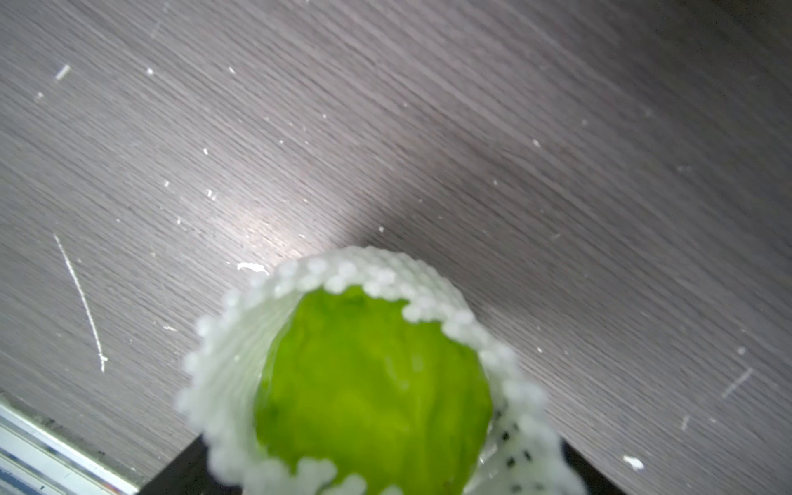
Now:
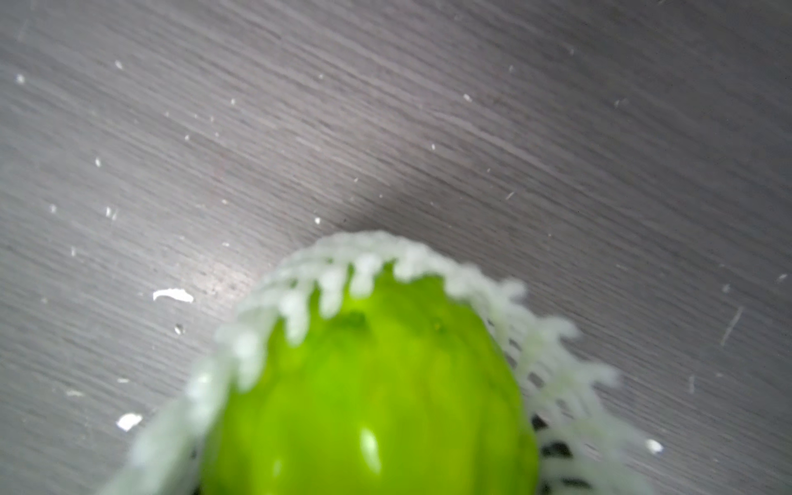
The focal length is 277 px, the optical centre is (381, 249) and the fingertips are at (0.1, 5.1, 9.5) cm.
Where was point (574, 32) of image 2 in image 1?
[655, 96]
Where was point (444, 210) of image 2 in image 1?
[494, 239]
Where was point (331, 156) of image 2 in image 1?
[402, 176]
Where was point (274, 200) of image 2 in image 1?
[347, 206]
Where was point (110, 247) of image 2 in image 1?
[208, 222]
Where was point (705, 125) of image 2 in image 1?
[764, 202]
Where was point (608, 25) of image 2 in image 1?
[692, 93]
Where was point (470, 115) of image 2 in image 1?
[535, 160]
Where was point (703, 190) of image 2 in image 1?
[744, 261]
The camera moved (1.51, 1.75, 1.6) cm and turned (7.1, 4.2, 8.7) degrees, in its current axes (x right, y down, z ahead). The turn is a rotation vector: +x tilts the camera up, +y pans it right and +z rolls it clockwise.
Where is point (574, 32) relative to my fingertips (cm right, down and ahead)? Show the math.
Match in image 1: (655, 96)
Lens distortion: small
Without the rotation = (655, 96) rotated by (-7.1, -4.2, -8.7) degrees = (582, 113)
Disparity in y = 113 − 32 = 81 px
Pixels from centre = 113 − 249 = -136 px
Depth = (focal length × move down − pixels from centre × move ahead) / disparity = (277 × 1.75 − (-136) × 1.6) / 81 = (484.75 − (-217.6)) / 81 = 702.35 / 81 = 8.7 cm
Right of the camera ≈ 6.1 cm
Down from the camera ≈ -6.3 cm
Offset = (right, down, depth) − fingertips = (6.1, -6.3, 8.7) − (0.1, 5.1, 9.5) = (6.0, -11.4, -0.8) cm
Between the fingers? no
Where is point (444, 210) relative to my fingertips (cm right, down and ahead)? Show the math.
Match in image 1: (494, 239)
Lens distortion: small
Without the rotation = (494, 239) rotated by (-7.1, -4.2, -8.7) degrees = (471, 258)
Disparity in y = 258 − 210 = 48 px
Pixels from centre = 258 − 249 = 9 px
Depth = (focal length × move down − pixels from centre × move ahead) / disparity = (277 × 1.75 − 9 × 1.6) / 48 = (484.75 − 14.4) / 48 = 470.35 / 48 = 9.8 cm
Right of the camera = (x − centre x) × depth / focal length = (444 − 381) × 9.8 / 277 = 2.2 cm
Down from the camera = (y − centre y) × depth / focal length = (210 − 249) × 9.8 / 277 = -1.4 cm
Offset = (right, down, depth) − fingertips = (2.2, -1.4, 9.8) − (0.1, 5.1, 9.5) = (2.1, -6.5, 0.3) cm
Between the fingers? no
